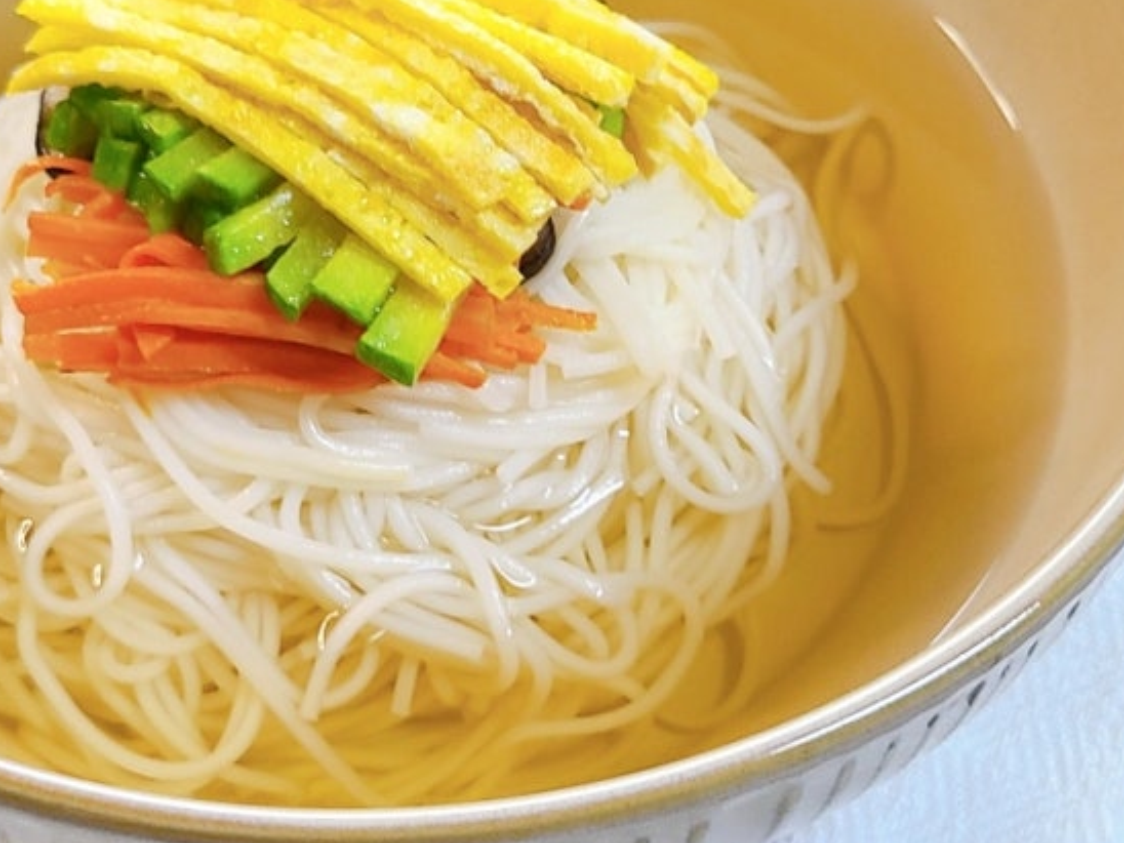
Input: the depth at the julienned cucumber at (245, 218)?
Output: Approximately 31.6 cm.
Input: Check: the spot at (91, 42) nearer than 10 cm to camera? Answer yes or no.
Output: No.
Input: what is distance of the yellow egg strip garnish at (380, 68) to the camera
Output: Approximately 32.1 cm.
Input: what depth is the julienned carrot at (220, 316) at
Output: Approximately 32.0 cm.
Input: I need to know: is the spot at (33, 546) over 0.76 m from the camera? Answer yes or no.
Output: No.
